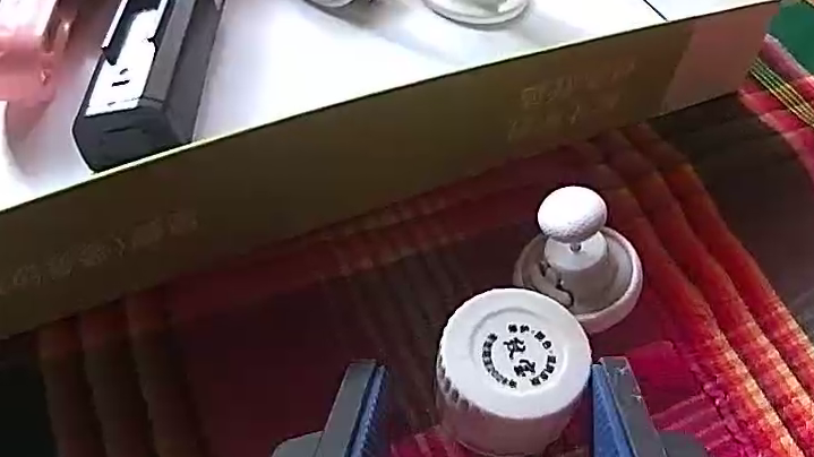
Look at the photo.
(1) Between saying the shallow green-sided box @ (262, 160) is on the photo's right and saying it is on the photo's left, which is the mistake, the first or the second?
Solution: the first
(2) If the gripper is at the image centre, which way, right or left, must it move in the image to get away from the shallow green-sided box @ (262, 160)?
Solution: right
